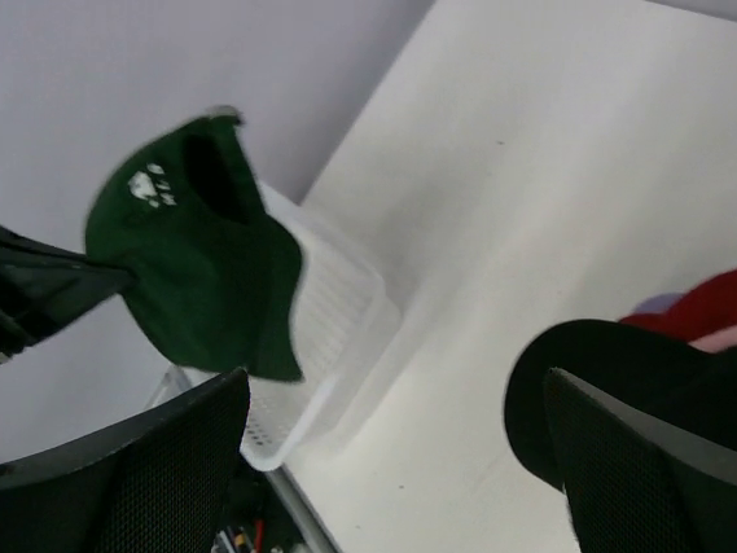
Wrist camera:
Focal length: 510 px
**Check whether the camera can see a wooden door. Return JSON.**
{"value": false}

